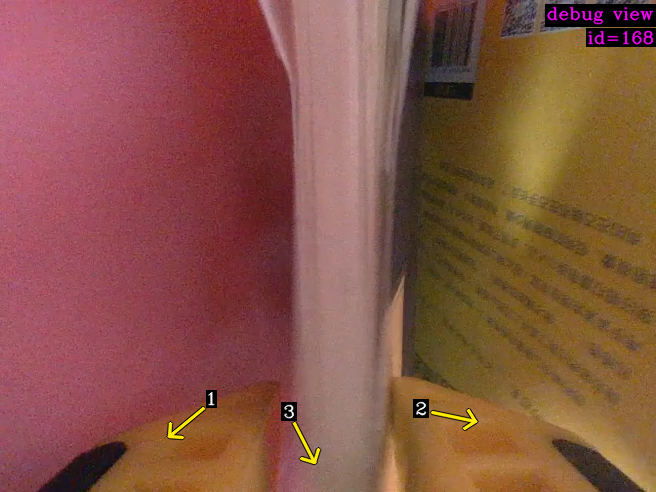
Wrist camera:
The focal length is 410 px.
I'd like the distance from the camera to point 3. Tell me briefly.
It's roughly 0.069 meters from the lens.

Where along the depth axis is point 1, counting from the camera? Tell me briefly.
That's 0.067 meters.

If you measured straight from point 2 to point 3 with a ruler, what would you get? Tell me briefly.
The distance is about 0.029 meters.

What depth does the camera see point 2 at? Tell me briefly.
About 0.070 meters from the camera.

